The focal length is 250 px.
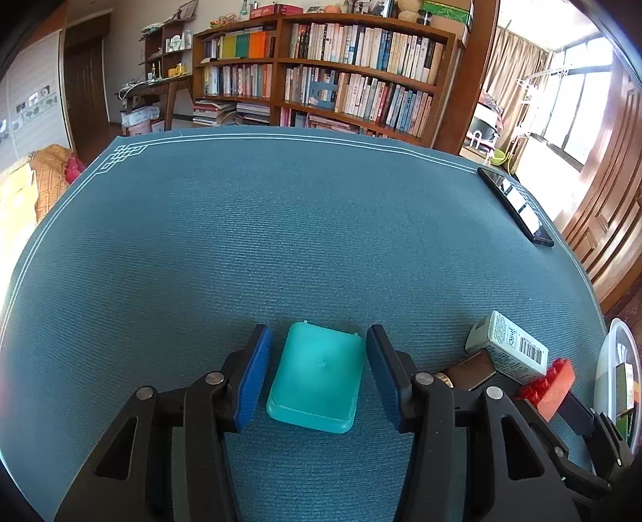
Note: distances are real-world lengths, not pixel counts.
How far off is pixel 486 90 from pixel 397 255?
5.00 meters

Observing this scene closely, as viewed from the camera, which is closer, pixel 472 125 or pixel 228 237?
pixel 228 237

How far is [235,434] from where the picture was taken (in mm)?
91

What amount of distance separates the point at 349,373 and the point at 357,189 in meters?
0.17

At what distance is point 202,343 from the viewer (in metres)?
0.12

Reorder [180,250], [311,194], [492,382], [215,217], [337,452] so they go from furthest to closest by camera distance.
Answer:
[311,194], [215,217], [180,250], [492,382], [337,452]

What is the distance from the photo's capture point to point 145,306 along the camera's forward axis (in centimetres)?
12.3

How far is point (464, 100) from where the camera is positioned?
77.3 cm

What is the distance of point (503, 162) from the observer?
10.057ft

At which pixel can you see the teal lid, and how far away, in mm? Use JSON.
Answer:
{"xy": [317, 380], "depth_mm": 100}

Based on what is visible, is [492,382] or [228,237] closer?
[492,382]

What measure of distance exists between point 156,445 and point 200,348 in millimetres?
71

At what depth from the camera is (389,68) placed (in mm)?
752

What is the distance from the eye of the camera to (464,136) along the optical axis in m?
0.91

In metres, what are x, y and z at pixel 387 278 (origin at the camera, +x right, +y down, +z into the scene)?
(0.047, 0.007, 0.159)

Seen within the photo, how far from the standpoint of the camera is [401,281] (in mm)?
160

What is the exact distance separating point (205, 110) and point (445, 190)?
170.7 cm

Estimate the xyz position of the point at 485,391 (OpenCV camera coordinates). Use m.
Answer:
(0.059, 0.043, 0.063)
